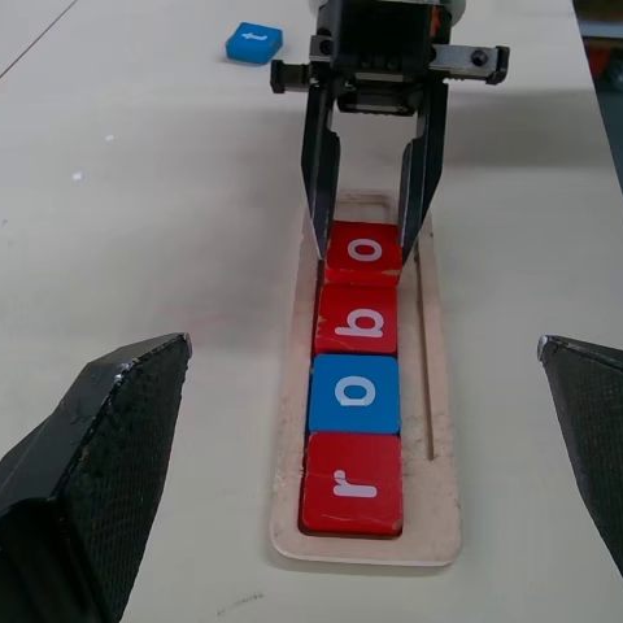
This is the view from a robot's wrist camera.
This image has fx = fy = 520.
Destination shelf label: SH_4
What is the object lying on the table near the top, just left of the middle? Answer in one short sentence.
It is a small blue block with a white arrow on it.
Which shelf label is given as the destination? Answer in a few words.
Shelf label SH_4
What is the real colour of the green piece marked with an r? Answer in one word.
Red
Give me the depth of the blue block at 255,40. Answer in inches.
Around 13 inches.
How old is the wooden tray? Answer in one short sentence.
I can't tell the tray's age from the photo.
